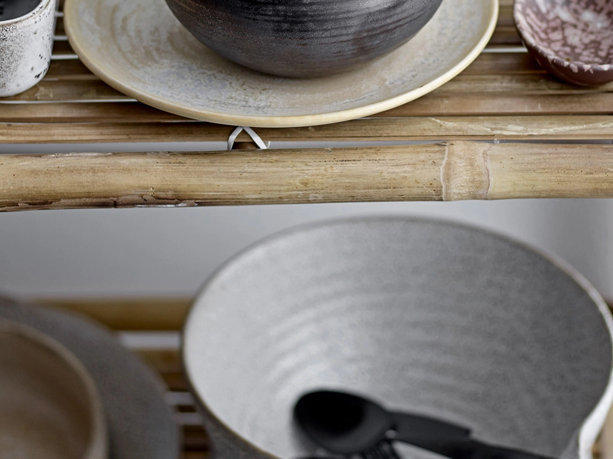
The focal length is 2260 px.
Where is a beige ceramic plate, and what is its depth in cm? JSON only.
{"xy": [240, 93], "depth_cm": 101.9}
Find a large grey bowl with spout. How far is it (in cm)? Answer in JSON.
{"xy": [407, 359], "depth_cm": 130.7}
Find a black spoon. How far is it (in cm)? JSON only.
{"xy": [441, 437], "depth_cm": 121.2}
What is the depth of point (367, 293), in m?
1.32
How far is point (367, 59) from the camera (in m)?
1.01
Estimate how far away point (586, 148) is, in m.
1.00
